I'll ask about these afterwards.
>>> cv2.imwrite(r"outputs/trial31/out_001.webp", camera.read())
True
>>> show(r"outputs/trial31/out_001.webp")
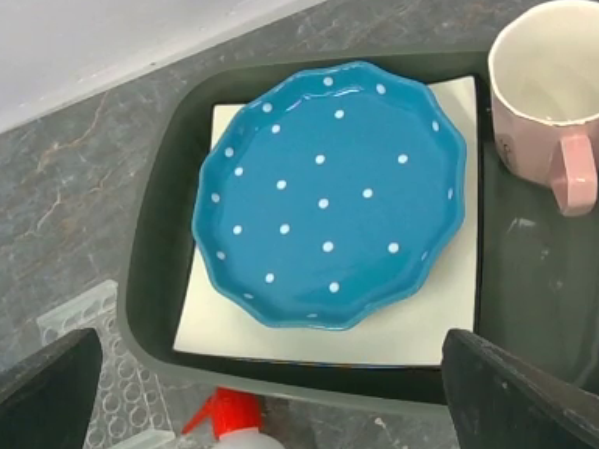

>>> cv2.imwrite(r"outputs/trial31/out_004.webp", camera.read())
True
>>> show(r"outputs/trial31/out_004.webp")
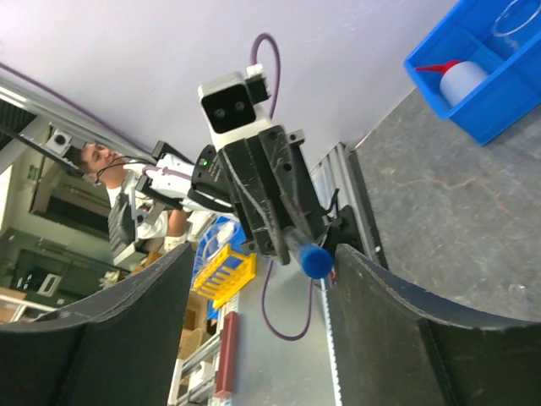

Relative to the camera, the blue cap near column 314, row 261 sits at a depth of 144 millimeters.
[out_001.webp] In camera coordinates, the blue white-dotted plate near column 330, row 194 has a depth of 433 millimeters.
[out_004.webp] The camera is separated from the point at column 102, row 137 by 764 millimeters.
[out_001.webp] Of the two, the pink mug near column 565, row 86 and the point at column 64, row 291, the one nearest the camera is the pink mug near column 565, row 86.
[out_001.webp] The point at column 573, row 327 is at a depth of 387 millimeters.
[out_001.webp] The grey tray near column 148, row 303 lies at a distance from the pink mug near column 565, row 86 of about 322 millimeters.
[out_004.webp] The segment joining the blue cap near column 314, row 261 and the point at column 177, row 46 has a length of 652 millimeters.
